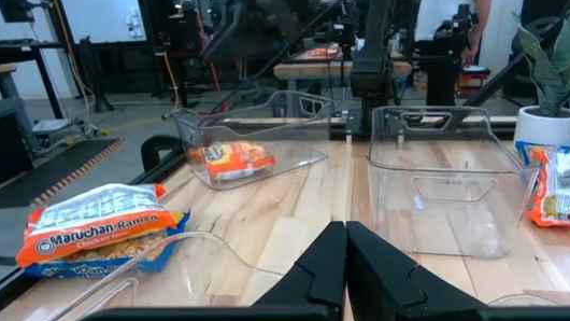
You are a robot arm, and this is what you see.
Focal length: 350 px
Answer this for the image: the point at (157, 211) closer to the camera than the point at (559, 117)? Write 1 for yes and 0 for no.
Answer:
1
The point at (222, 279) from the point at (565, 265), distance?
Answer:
Roughly 364 mm in a straight line.
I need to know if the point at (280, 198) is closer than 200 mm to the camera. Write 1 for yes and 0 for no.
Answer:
0
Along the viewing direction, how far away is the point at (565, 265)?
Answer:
Depth: 337 mm.
